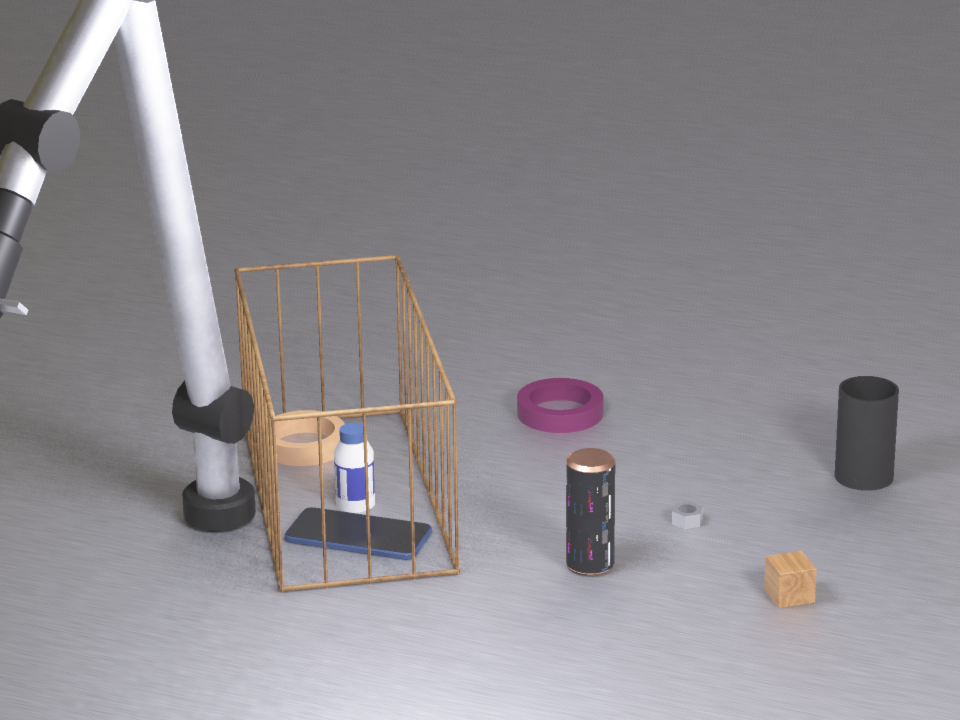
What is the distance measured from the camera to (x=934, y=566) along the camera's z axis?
2.872m

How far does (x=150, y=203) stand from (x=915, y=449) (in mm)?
978

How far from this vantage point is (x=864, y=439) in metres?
3.008

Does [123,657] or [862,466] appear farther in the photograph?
[862,466]

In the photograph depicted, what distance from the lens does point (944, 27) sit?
4.601 metres

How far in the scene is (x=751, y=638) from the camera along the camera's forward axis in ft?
8.990

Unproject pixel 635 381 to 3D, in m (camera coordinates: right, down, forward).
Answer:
(0.197, 0.027, 3.309)

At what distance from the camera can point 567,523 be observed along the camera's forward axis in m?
2.853

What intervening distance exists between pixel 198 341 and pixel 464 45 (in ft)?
5.856

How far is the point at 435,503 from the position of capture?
9.792 feet

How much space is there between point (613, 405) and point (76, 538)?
0.702m

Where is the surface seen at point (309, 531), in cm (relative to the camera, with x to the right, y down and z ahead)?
(-19.2, 19.3, 294.6)

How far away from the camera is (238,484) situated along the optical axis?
9.775 ft

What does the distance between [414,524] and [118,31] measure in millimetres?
667

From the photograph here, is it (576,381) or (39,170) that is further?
(576,381)

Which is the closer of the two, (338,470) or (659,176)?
(338,470)

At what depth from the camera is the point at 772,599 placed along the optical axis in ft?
9.217

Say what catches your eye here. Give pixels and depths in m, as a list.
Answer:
- phone (354,533): 2.941 m
